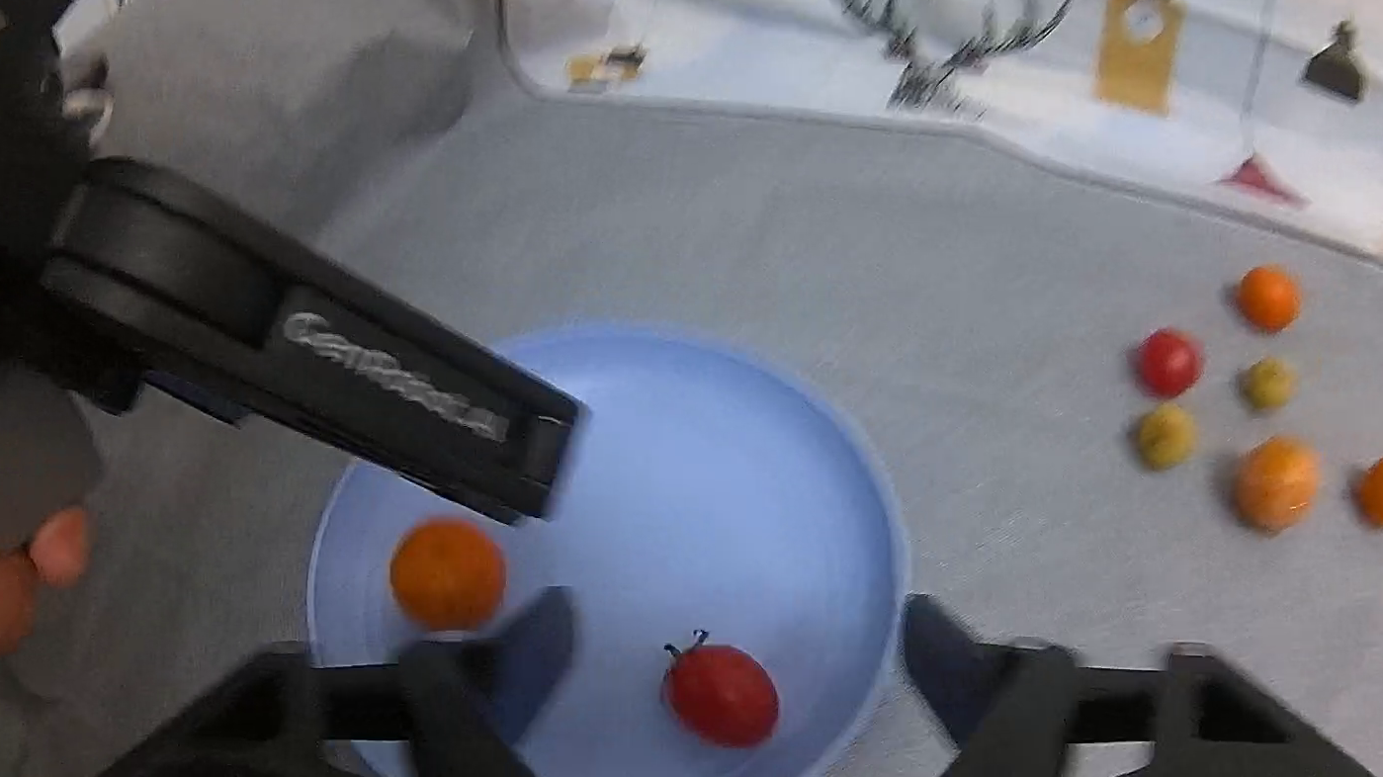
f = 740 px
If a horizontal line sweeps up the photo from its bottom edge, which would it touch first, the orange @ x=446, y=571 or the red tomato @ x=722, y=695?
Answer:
the red tomato
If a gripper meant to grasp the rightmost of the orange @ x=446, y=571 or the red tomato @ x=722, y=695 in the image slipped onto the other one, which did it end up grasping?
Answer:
the orange
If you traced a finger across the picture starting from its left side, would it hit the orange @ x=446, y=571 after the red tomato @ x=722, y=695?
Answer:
no
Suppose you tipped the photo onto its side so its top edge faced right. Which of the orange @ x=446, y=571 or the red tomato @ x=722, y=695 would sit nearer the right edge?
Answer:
the orange
